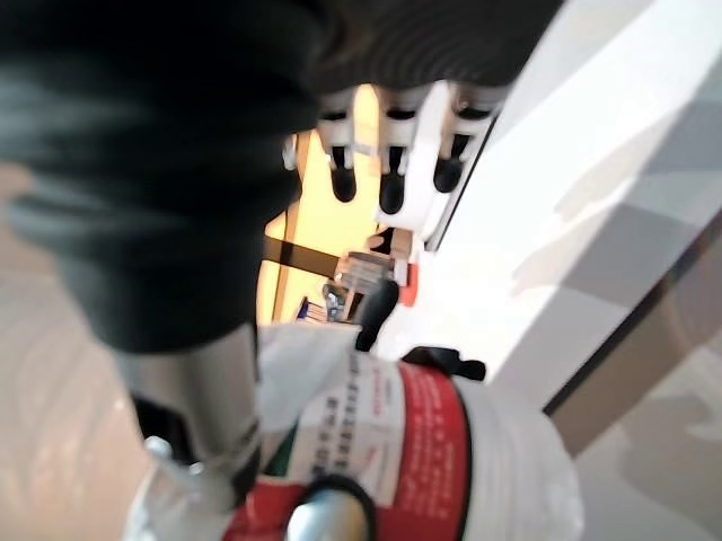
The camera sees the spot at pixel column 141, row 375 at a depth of 2.5 inches.
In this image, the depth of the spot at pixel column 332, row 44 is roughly 2.4 inches.
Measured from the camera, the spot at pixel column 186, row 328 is 2.3 inches away.
